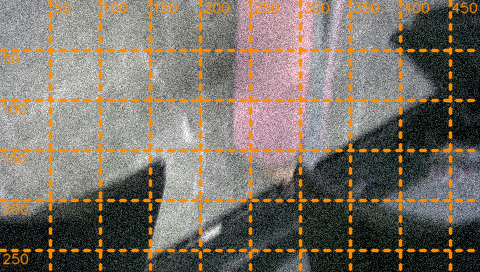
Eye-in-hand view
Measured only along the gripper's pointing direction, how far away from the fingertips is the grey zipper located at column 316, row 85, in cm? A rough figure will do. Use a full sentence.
The remaining forward travel before the fingers are even with the grey zipper located at column 316, row 85 is 8 cm.
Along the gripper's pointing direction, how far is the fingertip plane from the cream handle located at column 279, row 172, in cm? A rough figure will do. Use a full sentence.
For the fingertips to be even with the cream handle located at column 279, row 172, the arm must advance 4 cm.
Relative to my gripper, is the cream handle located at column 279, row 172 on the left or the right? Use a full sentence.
For alignment with the cream handle located at column 279, row 172, the direction of travel is right.
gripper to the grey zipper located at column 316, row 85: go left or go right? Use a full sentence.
With respect to the fingers, the grey zipper located at column 316, row 85 is located on the right.
